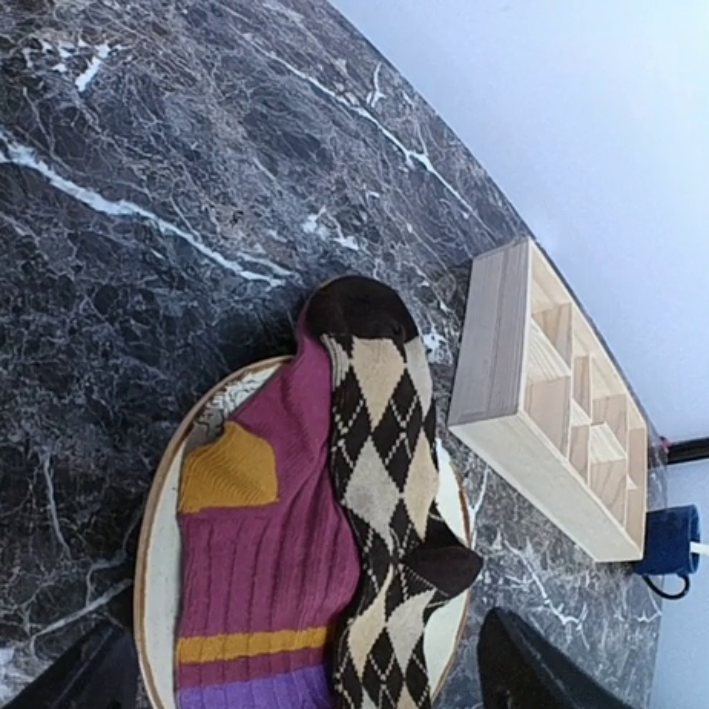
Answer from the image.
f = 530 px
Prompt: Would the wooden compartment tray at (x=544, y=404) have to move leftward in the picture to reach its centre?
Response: yes

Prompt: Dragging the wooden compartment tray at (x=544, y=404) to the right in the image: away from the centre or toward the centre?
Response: away from the centre

